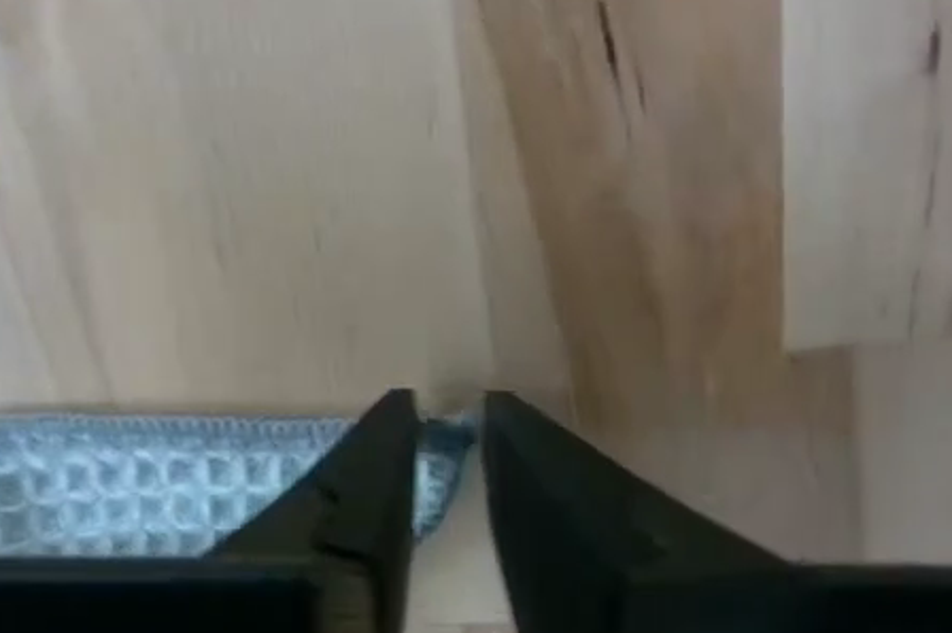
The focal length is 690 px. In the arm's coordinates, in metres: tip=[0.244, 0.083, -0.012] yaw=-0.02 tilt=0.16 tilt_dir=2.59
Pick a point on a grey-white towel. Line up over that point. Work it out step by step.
Grey-white towel: pixel (449, 434)
Where the gripper would land: (463, 409)
Offset right in the picture ≈ -0.003 m
Offset up in the picture ≈ -0.004 m
Picture right, in the arm's axes = (cos(yaw), sin(yaw)) = (cos(-0.02), sin(-0.02)) = (1.000, -0.020)
Picture up, in the arm's axes = (-sin(yaw), cos(yaw)) = (0.020, 1.000)
Move = offset right × picture right + offset up × picture up = -0.003 × (1.000, -0.020) + (-0.004) × (0.020, 1.000) = (-0.003, -0.004) m
New position = tip + move = (0.244, 0.083) + (-0.003, -0.004) = (0.241, 0.079) m
Length of the move = √((-0.003)² + (-0.004)²) = 0.005 m
Lined up before moving (within 0.02 m)? 0.005 < 0.02, so yes
